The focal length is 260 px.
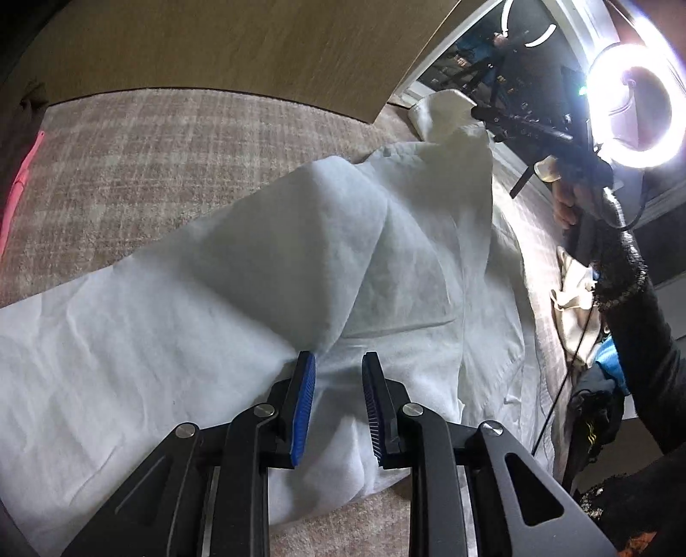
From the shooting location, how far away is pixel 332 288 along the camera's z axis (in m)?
0.12

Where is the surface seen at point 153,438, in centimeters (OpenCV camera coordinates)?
(-8.0, 6.5, 7.6)

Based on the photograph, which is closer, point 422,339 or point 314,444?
point 314,444

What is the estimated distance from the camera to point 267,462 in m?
0.06

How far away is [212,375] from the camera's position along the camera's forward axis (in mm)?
99

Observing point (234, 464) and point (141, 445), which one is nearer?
point (234, 464)

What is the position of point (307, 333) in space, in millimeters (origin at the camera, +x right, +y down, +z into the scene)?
(-16, 22, 120)

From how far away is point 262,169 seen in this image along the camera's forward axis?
16.8 centimetres

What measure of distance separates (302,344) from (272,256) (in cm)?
4.3

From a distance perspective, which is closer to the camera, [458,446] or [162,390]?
[458,446]

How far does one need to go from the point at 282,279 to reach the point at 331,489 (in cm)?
9.9

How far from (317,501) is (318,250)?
0.383ft

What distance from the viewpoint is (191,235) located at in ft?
0.38

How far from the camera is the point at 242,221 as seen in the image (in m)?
0.12

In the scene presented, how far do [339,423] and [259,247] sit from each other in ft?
0.29

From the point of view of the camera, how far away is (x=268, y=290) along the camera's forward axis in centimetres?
11.8

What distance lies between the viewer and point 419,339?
0.15 m
